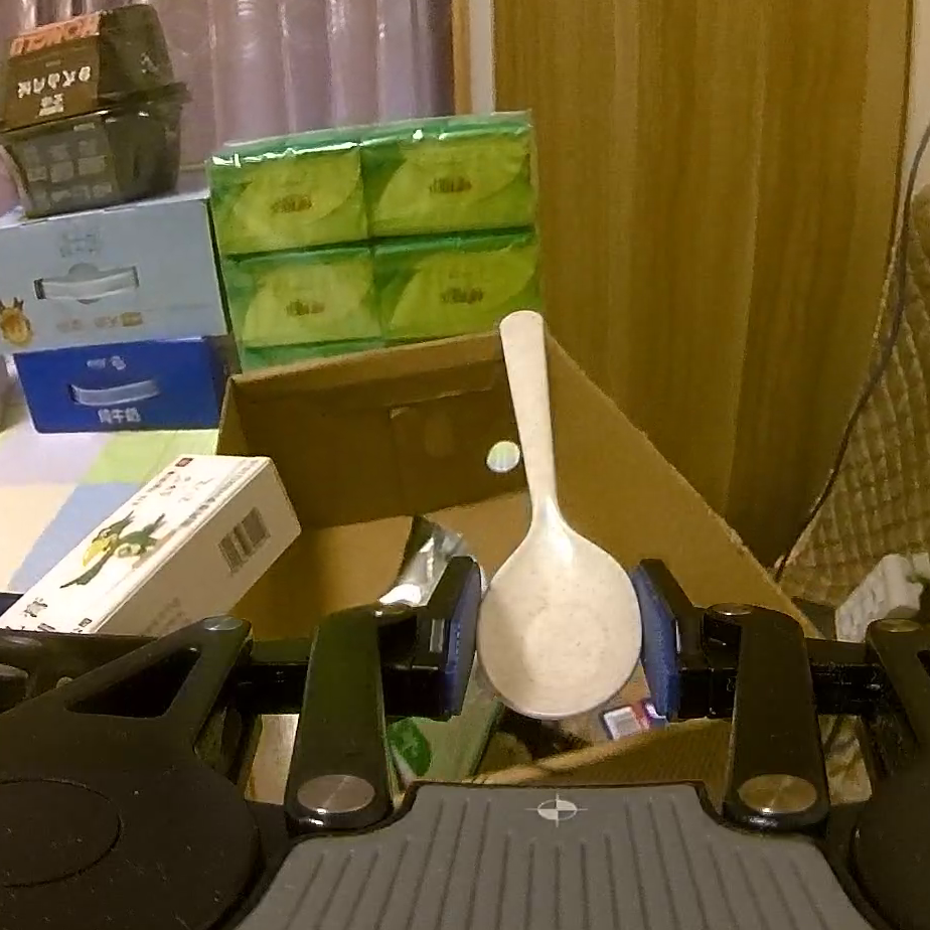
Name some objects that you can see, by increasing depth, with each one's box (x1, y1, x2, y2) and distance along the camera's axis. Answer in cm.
1. open cardboard box: [217, 334, 796, 782]; 49.1 cm
2. green tissue pack: [207, 131, 368, 257]; 54.7 cm
3. green tissue pack: [361, 113, 536, 238]; 55.0 cm
4. green tissue pack: [221, 246, 380, 350]; 58.2 cm
5. green tissue pack: [373, 230, 540, 341]; 58.3 cm
6. green tissue pack: [239, 339, 383, 372]; 60.1 cm
7. blue milk carton box: [15, 337, 229, 433]; 61.9 cm
8. white power adapter: [835, 554, 922, 642]; 68.9 cm

